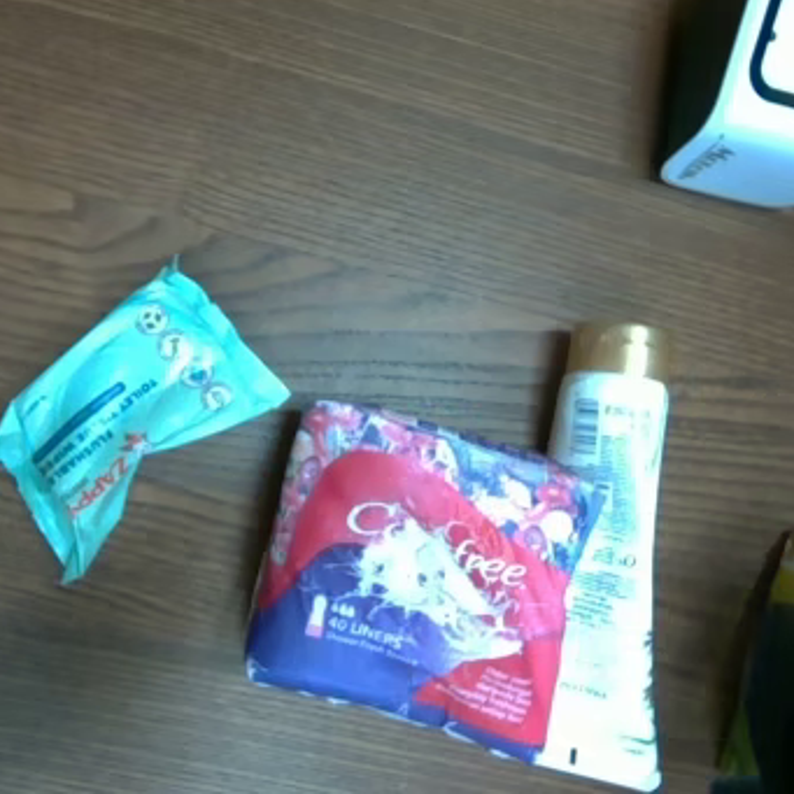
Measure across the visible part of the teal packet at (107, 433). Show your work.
Real size ≈ 12.2 cm
Edge pixels: (25, 504), (232, 326)
Apparent size = √((232 - 25)² + (504 - 326)²) = 273 px
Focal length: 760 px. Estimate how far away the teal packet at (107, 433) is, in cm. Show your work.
Distance from the camera = focal length · real size / apparent size = 760 · 12.2 / 273 = 34.0 cm
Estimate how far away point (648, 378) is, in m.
0.341
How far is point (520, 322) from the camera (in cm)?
38.9
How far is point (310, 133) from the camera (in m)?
0.381
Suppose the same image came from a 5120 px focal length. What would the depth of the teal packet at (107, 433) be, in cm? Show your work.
Distance from the camera = focal length · real size / apparent size = 5120 · 12.2 / 273 = 228.8 cm
